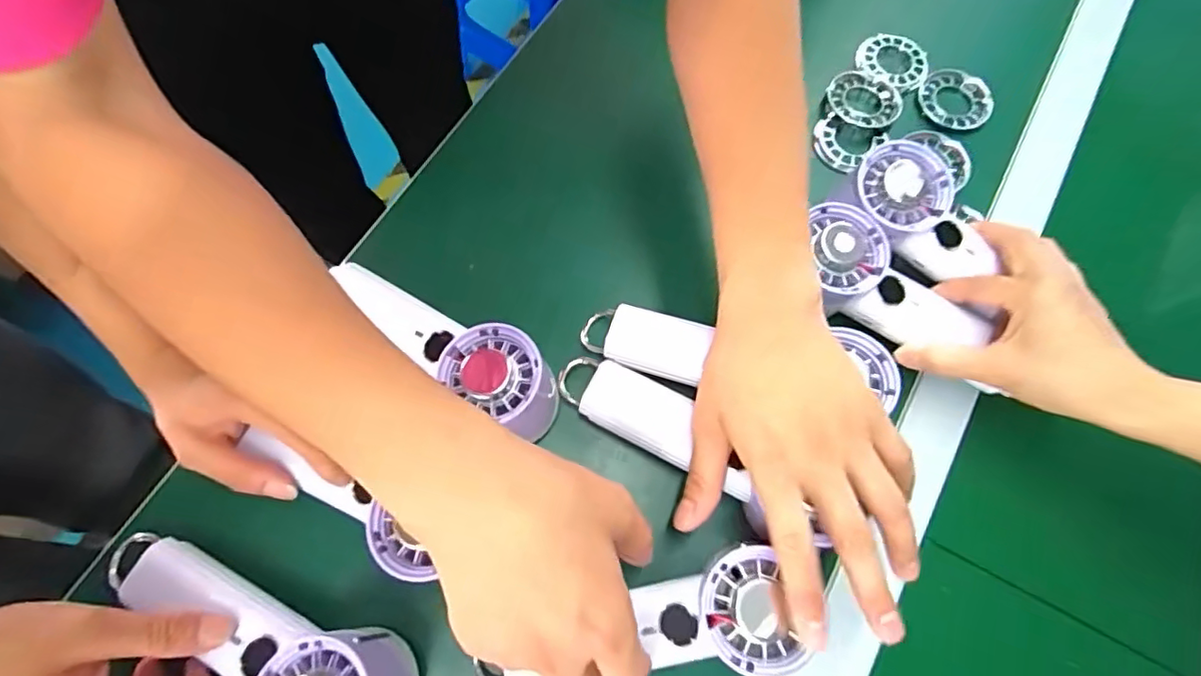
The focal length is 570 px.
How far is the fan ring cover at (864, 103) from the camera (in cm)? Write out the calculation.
Edge pixels: (828, 84), (898, 117)
True size ≈ 6.5 cm
Size in the image = √((898 − 828)² + (117 − 84)²) = 77 px
Distance from the camera = focal length × true size ÷ size in the image = 570 × 6.5 ÷ 77 = 48.1 cm
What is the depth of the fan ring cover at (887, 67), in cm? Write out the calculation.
Edge pixels: (861, 42), (927, 77)
True size ≈ 6.5 cm
Size in the image = √((927 − 861)² + (77 − 42)²) = 75 px
Distance from the camera = focal length × true size ÷ size in the image = 570 × 6.5 ÷ 75 = 49.4 cm
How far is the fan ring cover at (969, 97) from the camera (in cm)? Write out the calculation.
Edge pixels: (917, 101), (994, 101)
True size ≈ 6.6 cm
Size in the image = 994 − 917 = 77 px
Distance from the camera = focal length × true size ÷ size in the image = 570 × 6.6 ÷ 77 = 48.9 cm
